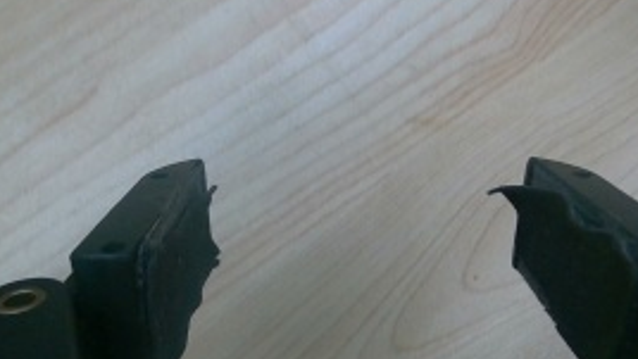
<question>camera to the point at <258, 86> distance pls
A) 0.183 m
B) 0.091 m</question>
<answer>A) 0.183 m</answer>
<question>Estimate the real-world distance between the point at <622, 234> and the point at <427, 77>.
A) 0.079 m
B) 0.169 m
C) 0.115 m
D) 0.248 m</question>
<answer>C) 0.115 m</answer>
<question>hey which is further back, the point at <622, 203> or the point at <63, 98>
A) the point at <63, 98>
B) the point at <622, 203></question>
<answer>A) the point at <63, 98></answer>
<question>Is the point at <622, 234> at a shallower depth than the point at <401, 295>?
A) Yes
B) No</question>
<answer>A) Yes</answer>
